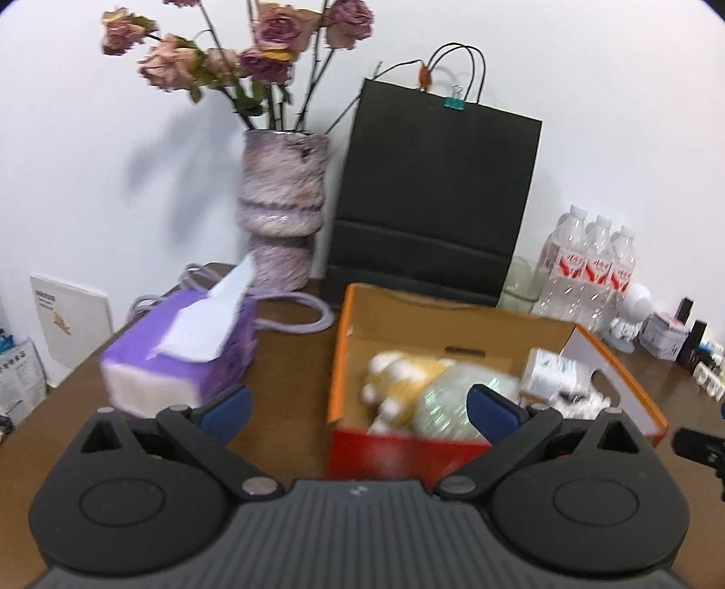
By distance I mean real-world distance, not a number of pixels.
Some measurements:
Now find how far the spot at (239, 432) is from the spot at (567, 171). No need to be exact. about 61 centimetres
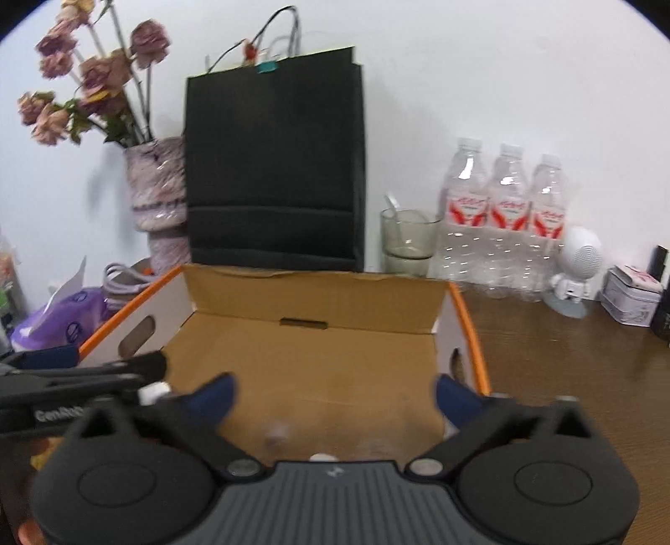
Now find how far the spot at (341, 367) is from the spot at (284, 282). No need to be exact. about 11 centimetres
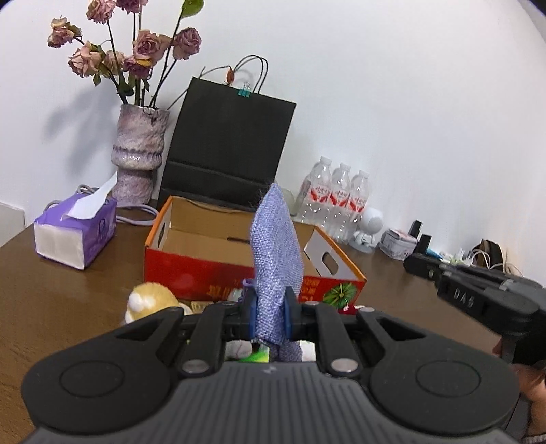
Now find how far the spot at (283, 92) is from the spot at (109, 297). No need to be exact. about 61 centimetres
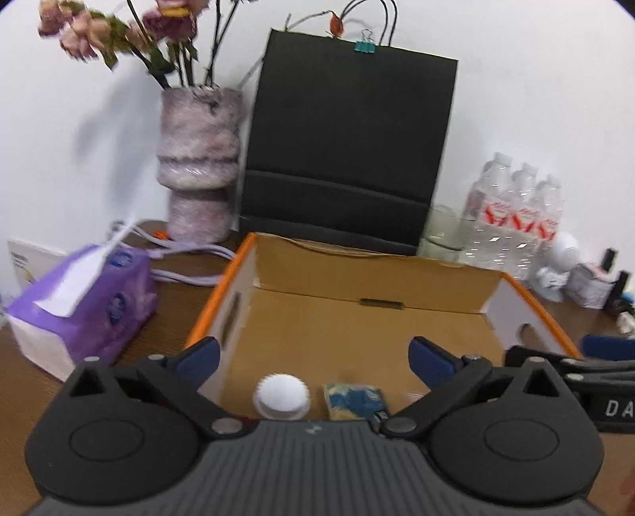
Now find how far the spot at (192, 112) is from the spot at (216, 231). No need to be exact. about 18 centimetres
